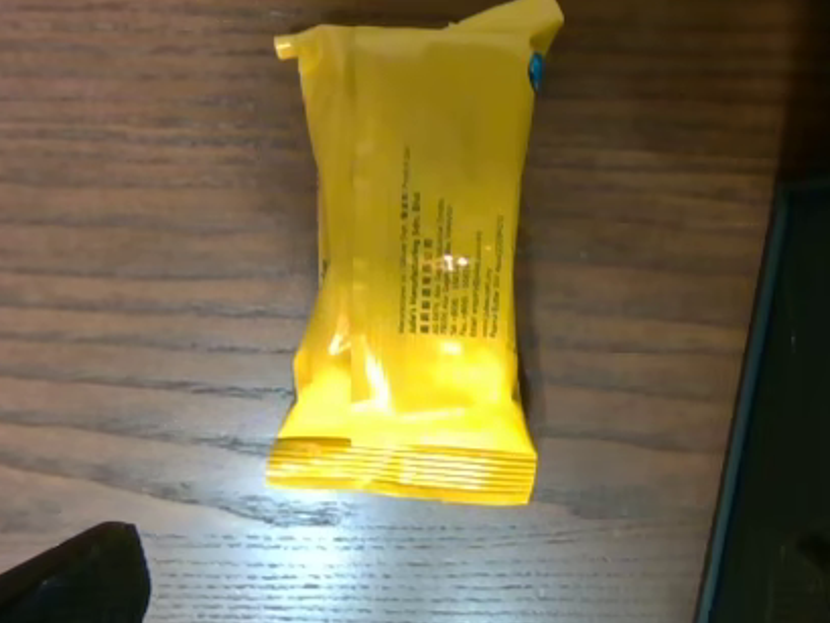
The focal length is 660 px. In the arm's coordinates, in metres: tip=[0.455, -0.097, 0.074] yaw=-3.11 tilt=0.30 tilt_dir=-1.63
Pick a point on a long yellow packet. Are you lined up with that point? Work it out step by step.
Long yellow packet: pixel (404, 421)
Spot straight below the gripper: (442, 435)
Gap right in the picture ≈ -0.009 m
Gap up in the picture ≈ 0.003 m
Picture right, in the arm's axes = (cos(yaw), sin(yaw)) = (cos(-3.11), sin(-3.11)) = (-1.000, -0.032)
Picture up, in the arm's axes = (-sin(yaw), cos(yaw)) = (0.032, -1.000)
Move = gap right * picture right + gap up * picture up = -0.009 * (-1.000, -0.032) + 0.003 * (0.032, -1.000) = (0.009, -0.003) m
New position = tip + move = (0.455, -0.097) + (0.009, -0.003) = (0.464, -0.100) m
Distance to move = sqrt(0.009^2 + (-0.003)^2) = 0.009 m
Lined up (within 0.02 m)? 0.009 < 0.02, so yes
